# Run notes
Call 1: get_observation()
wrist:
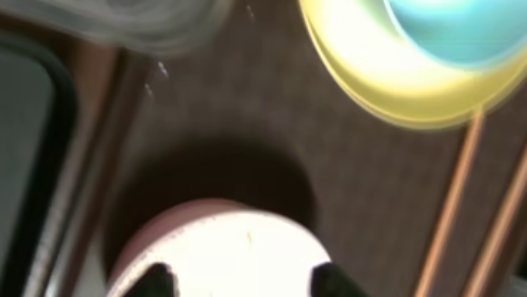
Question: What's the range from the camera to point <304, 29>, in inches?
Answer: 9.6

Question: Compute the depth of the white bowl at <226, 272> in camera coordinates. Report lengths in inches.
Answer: 10.2

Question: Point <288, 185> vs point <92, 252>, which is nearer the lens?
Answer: point <92, 252>

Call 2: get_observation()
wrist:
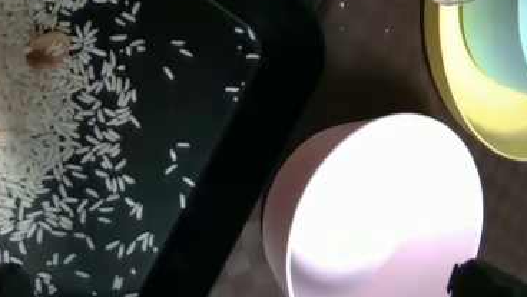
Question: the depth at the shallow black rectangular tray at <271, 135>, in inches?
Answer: 8.2

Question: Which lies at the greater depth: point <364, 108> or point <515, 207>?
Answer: point <515, 207>

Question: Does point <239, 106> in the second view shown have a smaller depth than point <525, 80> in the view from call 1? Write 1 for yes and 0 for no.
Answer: 1

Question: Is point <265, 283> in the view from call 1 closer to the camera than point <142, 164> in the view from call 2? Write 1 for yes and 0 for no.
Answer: 0

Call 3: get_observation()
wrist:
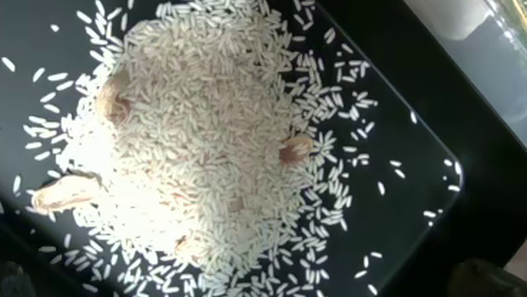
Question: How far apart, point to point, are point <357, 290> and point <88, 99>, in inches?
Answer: 6.3

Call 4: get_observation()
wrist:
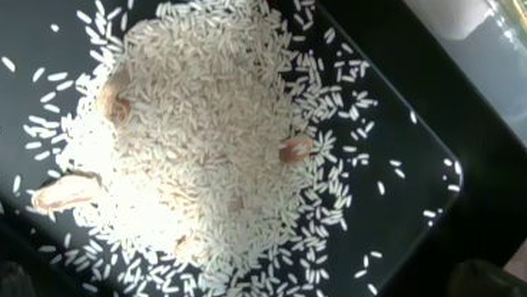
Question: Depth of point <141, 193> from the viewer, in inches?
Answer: 8.0

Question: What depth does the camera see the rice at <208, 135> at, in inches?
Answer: 8.2

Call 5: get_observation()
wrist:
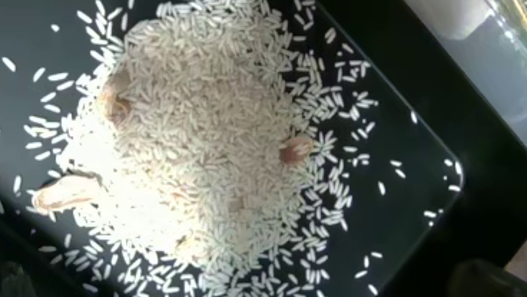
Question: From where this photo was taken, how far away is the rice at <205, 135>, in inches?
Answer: 8.2

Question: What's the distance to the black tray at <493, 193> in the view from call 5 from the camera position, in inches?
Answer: 9.5

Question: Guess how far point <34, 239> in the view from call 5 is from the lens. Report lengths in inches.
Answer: 7.6

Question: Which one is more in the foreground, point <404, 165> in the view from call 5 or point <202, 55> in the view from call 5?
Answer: point <202, 55> in the view from call 5

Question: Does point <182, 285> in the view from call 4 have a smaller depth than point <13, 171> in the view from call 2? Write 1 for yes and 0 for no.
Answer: 0

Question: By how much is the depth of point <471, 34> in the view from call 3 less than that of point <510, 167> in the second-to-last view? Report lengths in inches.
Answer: 1.5

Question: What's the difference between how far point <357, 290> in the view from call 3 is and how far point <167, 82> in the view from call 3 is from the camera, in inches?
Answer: 1.7

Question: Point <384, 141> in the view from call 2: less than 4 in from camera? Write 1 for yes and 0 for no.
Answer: 0

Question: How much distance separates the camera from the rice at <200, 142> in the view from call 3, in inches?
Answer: 8.0

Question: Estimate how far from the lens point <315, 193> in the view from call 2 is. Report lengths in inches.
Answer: 9.9

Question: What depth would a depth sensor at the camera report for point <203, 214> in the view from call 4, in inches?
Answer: 8.4

